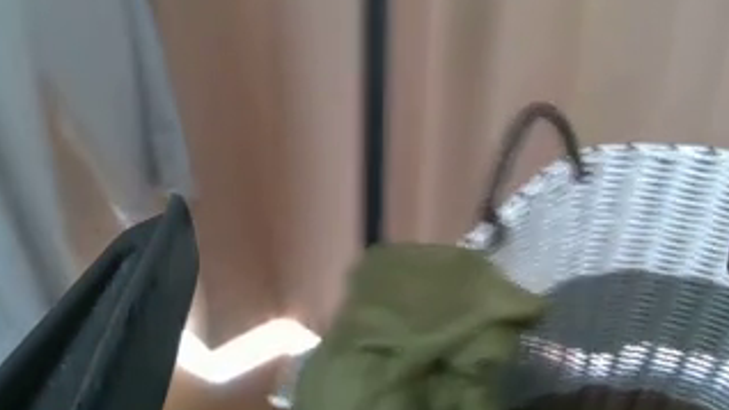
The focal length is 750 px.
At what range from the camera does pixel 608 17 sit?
0.871 m

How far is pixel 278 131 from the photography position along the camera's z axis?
3.160 ft

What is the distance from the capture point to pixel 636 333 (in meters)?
0.791

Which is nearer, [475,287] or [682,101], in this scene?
[475,287]

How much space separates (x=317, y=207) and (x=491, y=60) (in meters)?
0.307

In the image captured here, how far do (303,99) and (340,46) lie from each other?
80mm

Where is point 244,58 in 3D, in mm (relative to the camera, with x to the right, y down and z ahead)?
(-138, -171, 907)

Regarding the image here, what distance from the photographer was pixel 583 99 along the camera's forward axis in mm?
927

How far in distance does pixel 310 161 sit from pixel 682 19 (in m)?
0.486

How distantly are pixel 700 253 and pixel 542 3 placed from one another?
1.093 feet

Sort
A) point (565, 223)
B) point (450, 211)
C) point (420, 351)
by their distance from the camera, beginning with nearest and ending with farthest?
point (420, 351), point (565, 223), point (450, 211)

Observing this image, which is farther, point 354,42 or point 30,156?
point 354,42

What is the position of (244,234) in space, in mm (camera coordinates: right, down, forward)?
(-162, 42, 1044)

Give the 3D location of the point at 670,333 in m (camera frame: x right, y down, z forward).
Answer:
(0.335, 0.139, 0.788)

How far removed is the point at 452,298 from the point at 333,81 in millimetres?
518

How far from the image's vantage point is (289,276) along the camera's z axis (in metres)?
1.092

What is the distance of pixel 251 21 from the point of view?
2.900 ft

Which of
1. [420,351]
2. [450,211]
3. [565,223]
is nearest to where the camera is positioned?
[420,351]

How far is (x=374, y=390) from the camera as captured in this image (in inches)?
17.48

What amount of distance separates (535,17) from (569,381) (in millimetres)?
418

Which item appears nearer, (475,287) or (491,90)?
(475,287)

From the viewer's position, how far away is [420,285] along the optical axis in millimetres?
471

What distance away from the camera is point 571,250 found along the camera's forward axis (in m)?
0.722
